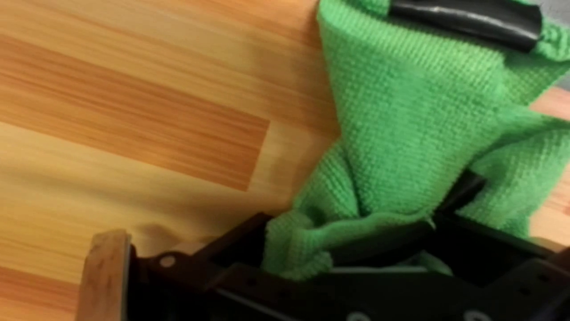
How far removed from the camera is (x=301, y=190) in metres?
0.131

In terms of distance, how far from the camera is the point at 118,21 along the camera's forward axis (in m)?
0.112

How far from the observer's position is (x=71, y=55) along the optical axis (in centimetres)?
11.4

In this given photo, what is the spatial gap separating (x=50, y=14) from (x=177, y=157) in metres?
0.063

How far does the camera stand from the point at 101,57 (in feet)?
0.376

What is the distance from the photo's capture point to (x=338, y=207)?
12.3 centimetres

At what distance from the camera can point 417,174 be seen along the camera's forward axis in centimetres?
12.2

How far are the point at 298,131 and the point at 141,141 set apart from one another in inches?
2.35

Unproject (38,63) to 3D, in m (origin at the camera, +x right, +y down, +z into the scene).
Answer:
(-0.086, -0.034, 0.114)

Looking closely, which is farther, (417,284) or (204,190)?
(204,190)

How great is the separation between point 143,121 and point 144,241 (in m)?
0.050

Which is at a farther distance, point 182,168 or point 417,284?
point 182,168

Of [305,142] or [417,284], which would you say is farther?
[305,142]

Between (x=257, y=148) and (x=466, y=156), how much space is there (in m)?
0.079

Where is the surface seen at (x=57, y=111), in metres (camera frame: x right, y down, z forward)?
(-0.083, -0.018, 0.119)

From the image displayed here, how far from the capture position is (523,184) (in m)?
0.116

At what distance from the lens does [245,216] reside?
135mm

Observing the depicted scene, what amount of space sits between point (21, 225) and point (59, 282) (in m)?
0.028

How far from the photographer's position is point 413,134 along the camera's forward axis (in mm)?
120

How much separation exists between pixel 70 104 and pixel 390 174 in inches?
4.71

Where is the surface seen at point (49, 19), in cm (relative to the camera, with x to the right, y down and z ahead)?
(-8.0, -4.8, 11.1)
